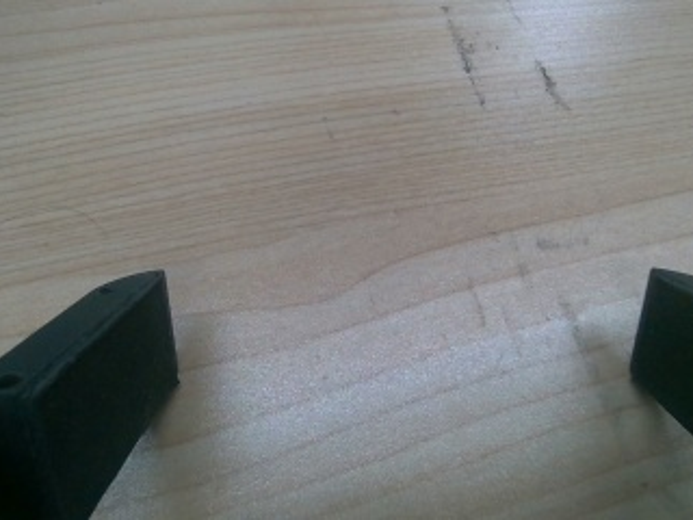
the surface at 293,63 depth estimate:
5 in
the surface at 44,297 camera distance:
4 in
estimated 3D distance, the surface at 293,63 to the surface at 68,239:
3 in
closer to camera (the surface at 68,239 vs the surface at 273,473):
the surface at 273,473
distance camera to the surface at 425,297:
4 in
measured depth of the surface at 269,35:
6 in
